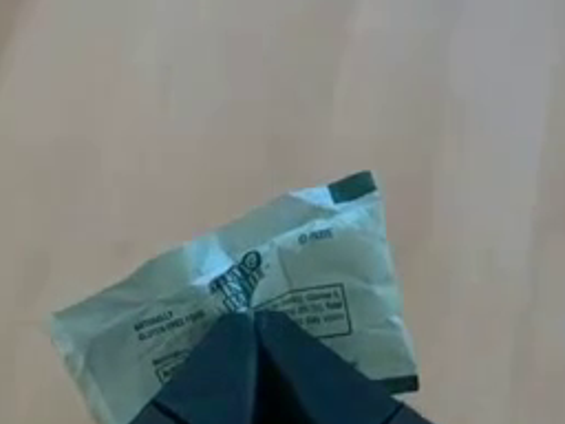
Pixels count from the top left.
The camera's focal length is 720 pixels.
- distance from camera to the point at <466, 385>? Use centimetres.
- 29.4 centimetres
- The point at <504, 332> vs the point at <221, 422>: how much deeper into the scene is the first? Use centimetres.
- 23.6 centimetres
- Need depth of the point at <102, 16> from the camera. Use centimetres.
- 30.7 centimetres
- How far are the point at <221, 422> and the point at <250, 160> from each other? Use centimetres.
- 23.7 centimetres
